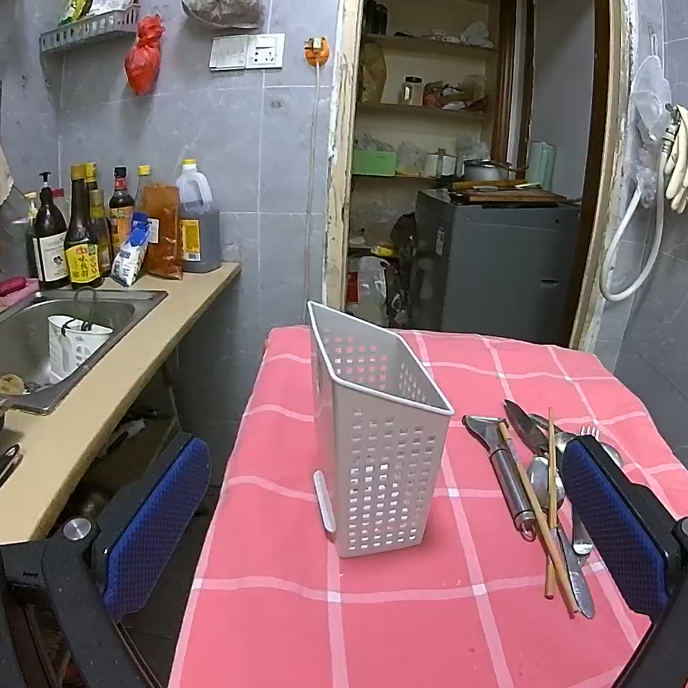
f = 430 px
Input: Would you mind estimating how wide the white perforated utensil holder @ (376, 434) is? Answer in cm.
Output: 7.2 centimetres
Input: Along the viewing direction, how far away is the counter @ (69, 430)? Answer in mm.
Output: 361 millimetres
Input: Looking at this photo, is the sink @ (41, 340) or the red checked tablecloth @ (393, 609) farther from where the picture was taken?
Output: The sink
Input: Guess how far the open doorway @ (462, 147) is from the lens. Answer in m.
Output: 2.158 metres
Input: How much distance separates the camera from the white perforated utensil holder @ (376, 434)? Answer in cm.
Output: 24.6 centimetres
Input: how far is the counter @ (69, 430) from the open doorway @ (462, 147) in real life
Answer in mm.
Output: 2215 millimetres
